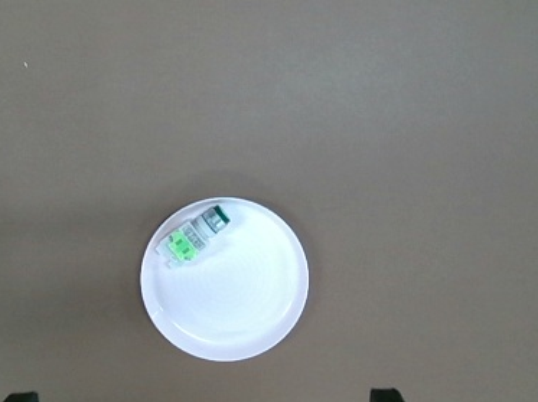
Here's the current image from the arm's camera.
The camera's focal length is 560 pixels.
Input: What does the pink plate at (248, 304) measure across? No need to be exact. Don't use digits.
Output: Nineteen centimetres.
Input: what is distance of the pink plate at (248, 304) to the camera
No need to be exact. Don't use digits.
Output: Sixty-three centimetres.
